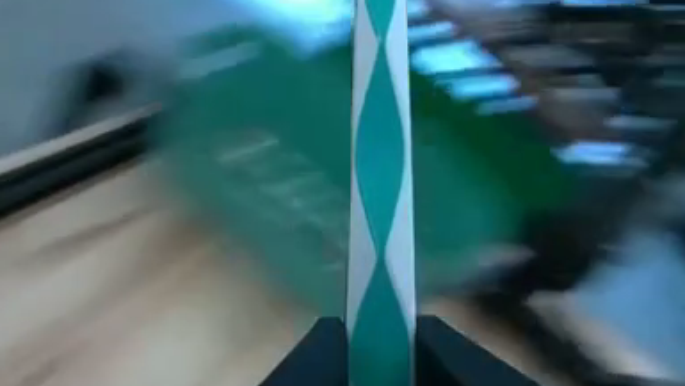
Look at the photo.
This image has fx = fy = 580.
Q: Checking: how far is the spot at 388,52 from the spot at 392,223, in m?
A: 0.038 m
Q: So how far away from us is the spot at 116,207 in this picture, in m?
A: 0.402 m
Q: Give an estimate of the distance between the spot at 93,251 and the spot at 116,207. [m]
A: 0.047 m
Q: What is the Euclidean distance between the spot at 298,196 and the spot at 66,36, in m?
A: 1.854 m
